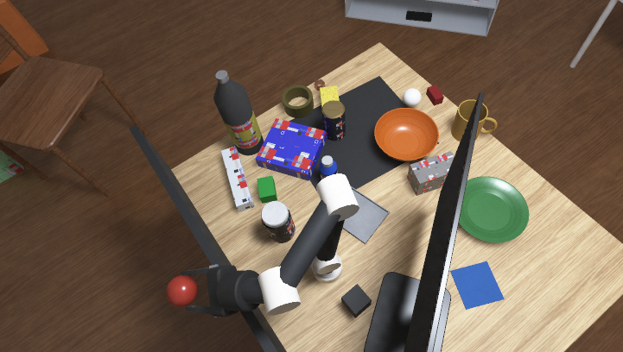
Ranking the block located at x=435, y=95 and the plate located at x=493, y=210 by depth, the farther comes out as the block.
The range from the camera to the box located at x=238, y=179 is 1184 mm.
The real-world distance between the block located at x=435, y=95 and the plate located at x=493, y=210 is approximately 398 mm.
The picture puts the surface at x=541, y=270 at a depth of 1019 mm.
Between the box located at x=238, y=179 and the surface at x=35, y=301, the distance is 1285 mm.
